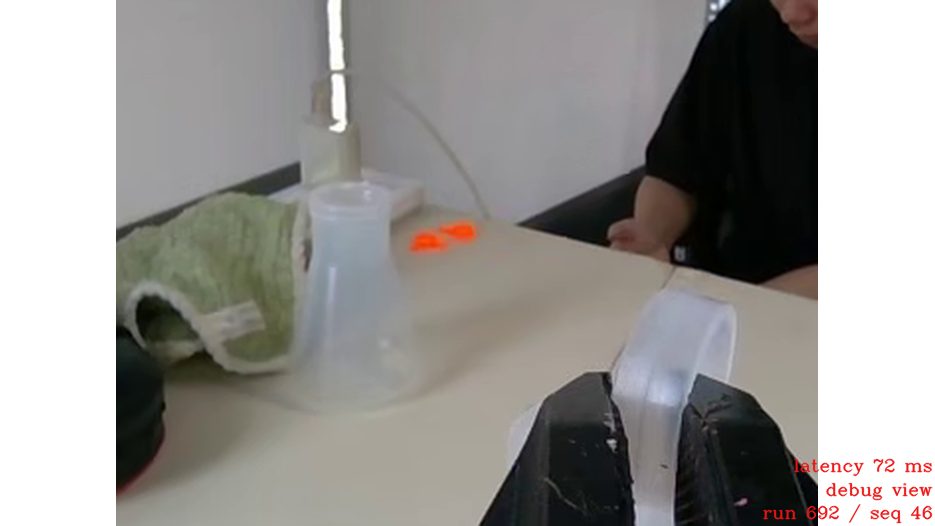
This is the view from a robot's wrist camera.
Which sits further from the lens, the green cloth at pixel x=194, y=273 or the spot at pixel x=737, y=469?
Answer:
The green cloth at pixel x=194, y=273
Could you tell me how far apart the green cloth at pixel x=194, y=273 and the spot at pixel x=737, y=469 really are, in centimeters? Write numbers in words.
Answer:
Fifty-one centimetres
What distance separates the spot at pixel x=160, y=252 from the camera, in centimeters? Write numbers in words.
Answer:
Fifty-five centimetres
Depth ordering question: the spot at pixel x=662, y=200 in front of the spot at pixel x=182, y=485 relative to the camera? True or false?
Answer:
False
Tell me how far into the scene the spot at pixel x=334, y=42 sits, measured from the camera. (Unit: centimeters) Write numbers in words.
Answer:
One hundred eleven centimetres
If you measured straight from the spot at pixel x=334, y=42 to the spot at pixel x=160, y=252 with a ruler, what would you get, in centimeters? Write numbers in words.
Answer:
Sixty-three centimetres
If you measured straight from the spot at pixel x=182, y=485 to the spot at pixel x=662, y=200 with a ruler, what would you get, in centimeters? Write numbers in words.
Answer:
Eighty-one centimetres
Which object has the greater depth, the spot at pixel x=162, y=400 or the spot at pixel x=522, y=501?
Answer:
The spot at pixel x=162, y=400
